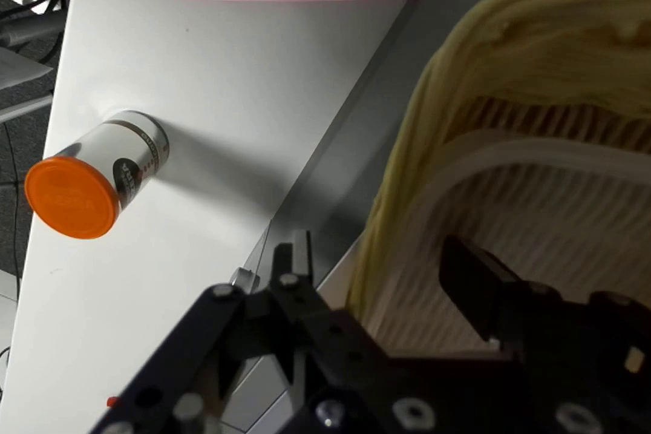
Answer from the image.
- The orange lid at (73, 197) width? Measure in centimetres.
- Around 7.5 centimetres
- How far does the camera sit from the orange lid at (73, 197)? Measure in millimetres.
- Around 341 millimetres
